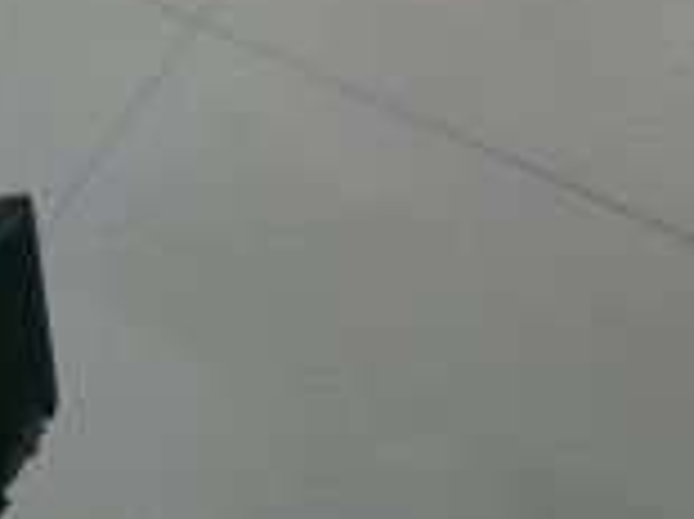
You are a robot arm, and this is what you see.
point (203, 427) depth from viewpoint: 18.0 centimetres
measured depth of point (499, 208): 18.4 centimetres
measured depth of point (342, 167): 19.3 centimetres
spatial distance point (158, 96) to point (347, 127): 4.1 centimetres
